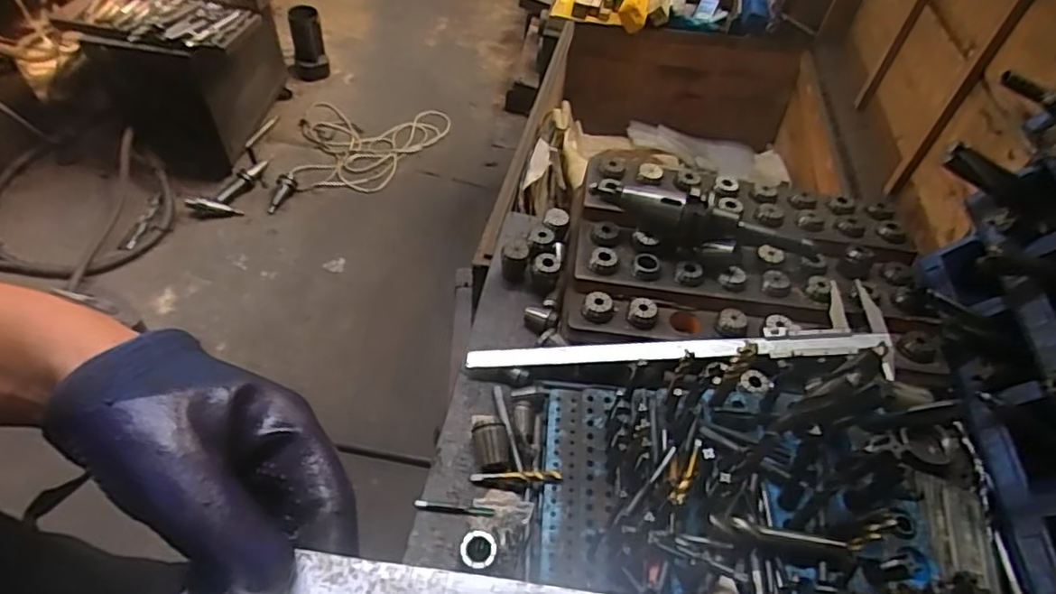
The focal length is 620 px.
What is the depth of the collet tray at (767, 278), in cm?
66.2
